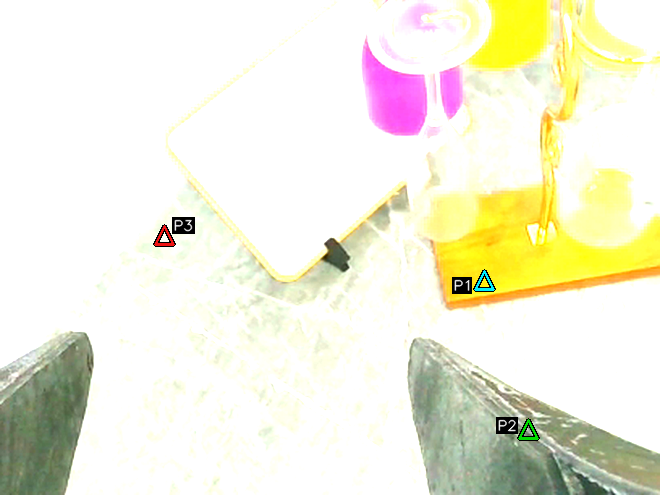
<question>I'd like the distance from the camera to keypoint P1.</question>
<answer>approximately 64.2cm</answer>
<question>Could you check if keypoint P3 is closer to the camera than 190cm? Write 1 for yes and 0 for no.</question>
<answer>1</answer>
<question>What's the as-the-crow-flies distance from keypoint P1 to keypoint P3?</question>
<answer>approximately 38.5cm</answer>
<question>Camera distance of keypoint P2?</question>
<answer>approximately 9.5cm</answer>
